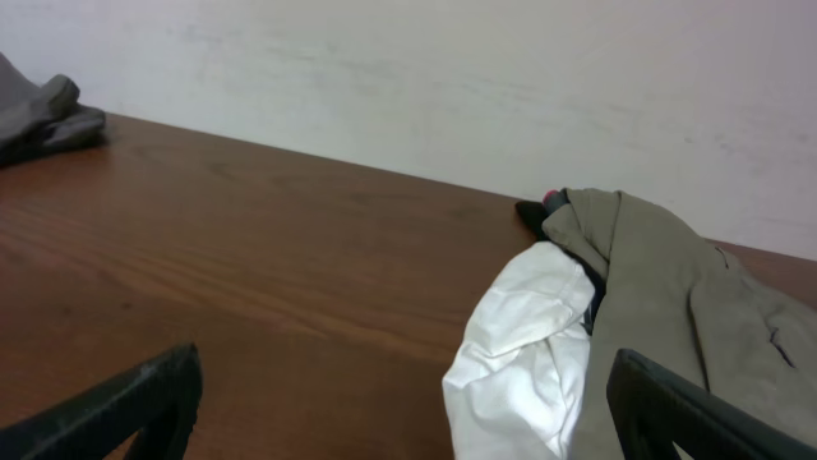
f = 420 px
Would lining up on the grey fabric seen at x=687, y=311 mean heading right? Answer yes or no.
Yes.
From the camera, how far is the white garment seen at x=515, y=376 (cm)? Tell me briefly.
About 29.2 cm from the camera.
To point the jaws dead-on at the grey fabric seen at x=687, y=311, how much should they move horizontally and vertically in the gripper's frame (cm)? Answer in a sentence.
The in-plane displacement from the gripper axis to the grey fabric seen at x=687, y=311 amounts to 23.9 cm right and 13.8 cm down.
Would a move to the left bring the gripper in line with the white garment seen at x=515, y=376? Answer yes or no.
No.
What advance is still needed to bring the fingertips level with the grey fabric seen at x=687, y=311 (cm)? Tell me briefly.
Around 21.8 cm forward.
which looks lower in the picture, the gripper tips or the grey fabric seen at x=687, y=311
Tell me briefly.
In the picture, the gripper tips appear lower than the grey fabric seen at x=687, y=311.
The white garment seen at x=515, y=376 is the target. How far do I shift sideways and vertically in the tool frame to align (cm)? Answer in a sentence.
Move the gripper 7.7 cm right and 14.5 cm down.
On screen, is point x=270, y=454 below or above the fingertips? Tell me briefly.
Point x=270, y=454 appears below the fingertips in the frame.
